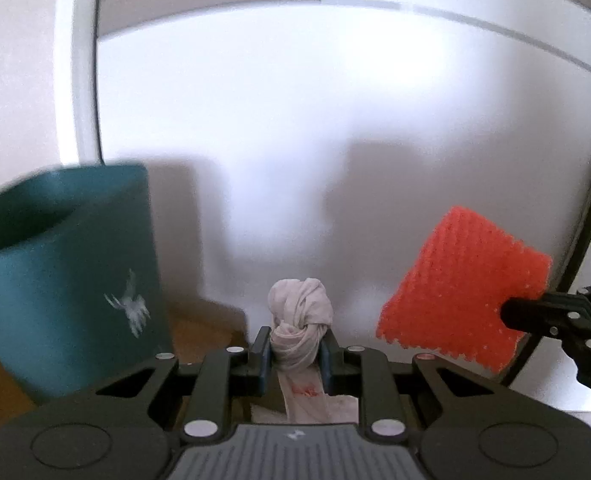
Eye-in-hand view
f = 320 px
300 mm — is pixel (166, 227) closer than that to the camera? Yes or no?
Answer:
no
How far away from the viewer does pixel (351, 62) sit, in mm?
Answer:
390
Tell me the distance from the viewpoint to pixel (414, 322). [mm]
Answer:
236
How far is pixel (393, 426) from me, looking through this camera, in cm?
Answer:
5.7
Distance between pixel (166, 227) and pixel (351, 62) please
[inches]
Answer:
17.9
